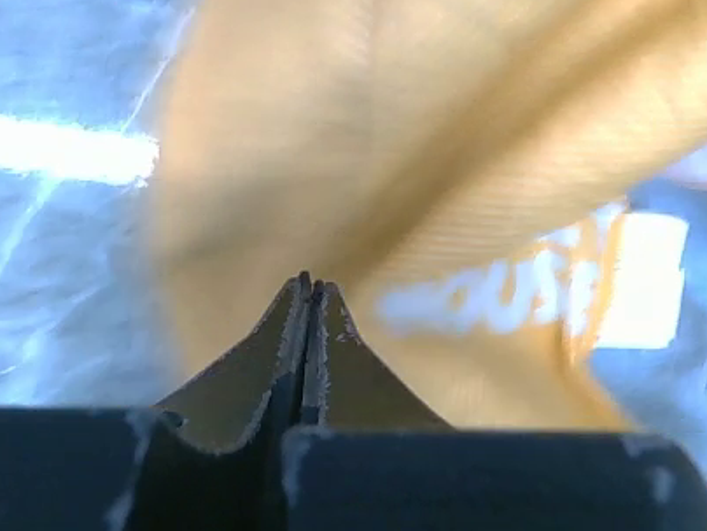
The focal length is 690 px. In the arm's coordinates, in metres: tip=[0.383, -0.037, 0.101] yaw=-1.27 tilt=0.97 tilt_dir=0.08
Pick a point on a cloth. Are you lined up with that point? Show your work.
Cloth: at (482, 6)
Spot straight below the gripper: (248, 278)
Error right in the picture ≈ 0.060 m
Error up in the picture ≈ 0.082 m
Picture right, in the arm's axes = (cos(yaw), sin(yaw)) = (cos(-1.27), sin(-1.27)) = (0.296, -0.955)
Picture up, in the arm's axes = (-sin(yaw), cos(yaw)) = (0.955, 0.296)
Move = error right * picture right + error up * picture up = 0.060 * (0.296, -0.955) + 0.082 * (0.955, 0.296) = (0.096, -0.033) m
New position = tip + move = (0.383, -0.037) + (0.096, -0.033) = (0.479, -0.070) m
Distance to move = sqrt(0.096^2 + (-0.033)^2) = 0.102 m
Lined up (within 0.02 m)? 0.102 >= 0.02, so no
